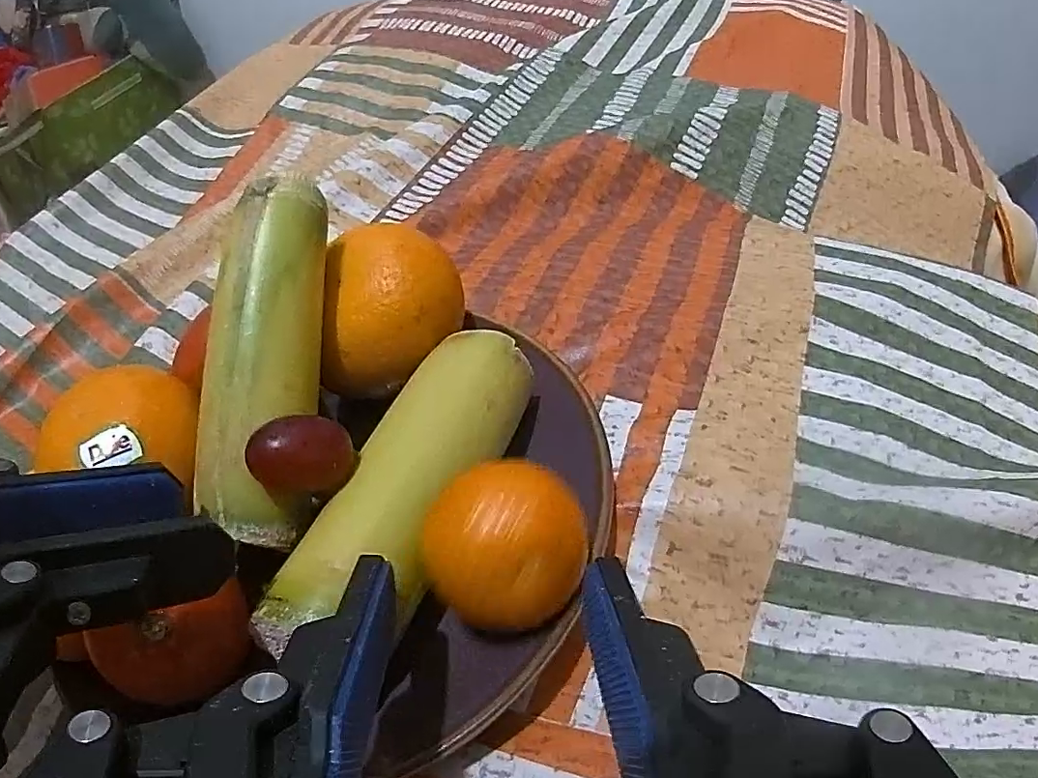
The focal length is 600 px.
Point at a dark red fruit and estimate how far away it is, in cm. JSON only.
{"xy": [300, 450], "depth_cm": 14.2}
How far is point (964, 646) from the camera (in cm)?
12.4
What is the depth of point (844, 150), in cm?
28.6
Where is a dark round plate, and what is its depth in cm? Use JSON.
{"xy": [455, 677], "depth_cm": 12.8}
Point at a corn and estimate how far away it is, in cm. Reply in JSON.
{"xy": [268, 306], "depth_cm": 15.8}
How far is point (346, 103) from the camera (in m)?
0.392
